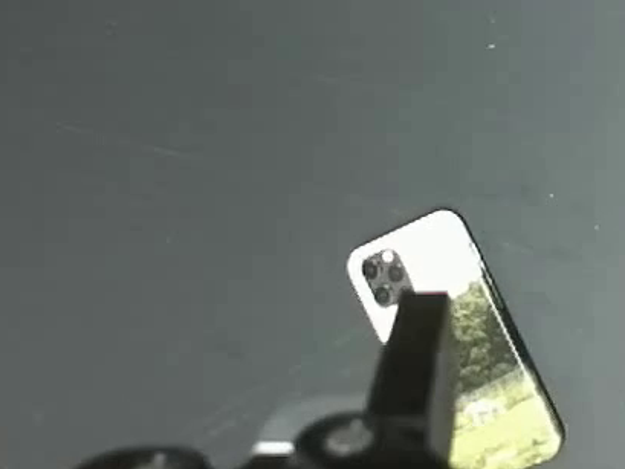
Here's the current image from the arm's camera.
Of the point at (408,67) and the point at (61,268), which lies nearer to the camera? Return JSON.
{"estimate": "point at (408,67)"}
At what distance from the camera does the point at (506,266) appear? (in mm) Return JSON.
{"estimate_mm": 607}
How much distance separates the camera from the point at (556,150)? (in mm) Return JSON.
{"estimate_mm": 579}
